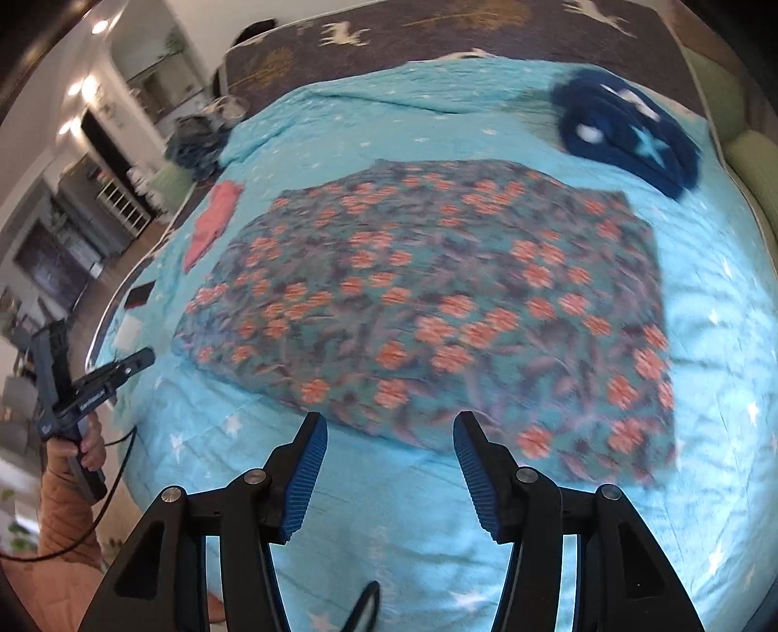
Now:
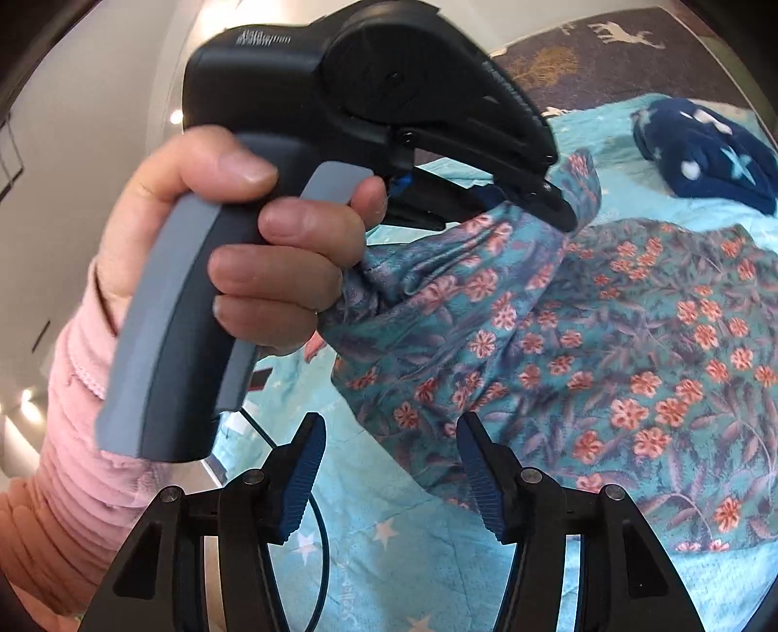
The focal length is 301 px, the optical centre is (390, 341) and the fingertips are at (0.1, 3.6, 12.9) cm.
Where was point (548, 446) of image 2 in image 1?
[356, 350]
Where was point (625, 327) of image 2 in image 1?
[453, 253]
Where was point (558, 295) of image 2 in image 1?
[401, 218]
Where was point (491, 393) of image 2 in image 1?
[317, 299]
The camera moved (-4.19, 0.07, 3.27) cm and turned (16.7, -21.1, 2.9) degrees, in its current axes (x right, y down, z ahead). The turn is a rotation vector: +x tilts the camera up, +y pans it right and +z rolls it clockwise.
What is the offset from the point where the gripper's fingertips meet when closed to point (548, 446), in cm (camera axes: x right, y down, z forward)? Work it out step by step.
In image 1: (356, 350)
Lens distortion: too large to triangulate
Depth ~ 15.1 cm
Right of the camera ~ 9.3 cm
Down from the camera ~ 6.1 cm
Offset = (right, down, depth) - fingertips = (9.3, 6.1, 15.1) - (0.1, 3.6, 12.9) = (9.2, 2.5, 2.2) cm
If I closed now, would that point be between the fingertips? no
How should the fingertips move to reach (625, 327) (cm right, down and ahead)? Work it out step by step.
In image 1: (453, 253)
Lens distortion: too large to triangulate
Depth ~ 16.4 cm
Right of the camera ~ 16.5 cm
Down from the camera ~ -1.0 cm
Offset = (right, down, depth) - fingertips = (16.5, -1.0, 16.4) - (0.1, 3.6, 12.9) = (16.4, -4.6, 3.5) cm
If I closed now, would that point be between the fingertips? no
